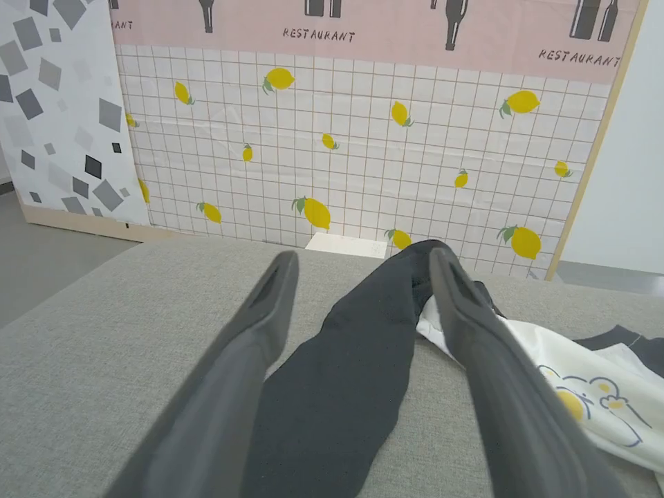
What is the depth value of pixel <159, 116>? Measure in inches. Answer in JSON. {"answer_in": 38.1}
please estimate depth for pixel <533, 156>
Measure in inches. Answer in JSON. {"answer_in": 31.3}
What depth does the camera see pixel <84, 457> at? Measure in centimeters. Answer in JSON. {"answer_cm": 22.7}
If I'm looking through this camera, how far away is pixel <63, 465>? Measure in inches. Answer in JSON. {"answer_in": 8.7}
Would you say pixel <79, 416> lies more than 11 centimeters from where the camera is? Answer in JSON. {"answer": true}
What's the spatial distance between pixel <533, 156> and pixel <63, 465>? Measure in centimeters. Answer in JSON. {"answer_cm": 95.1}
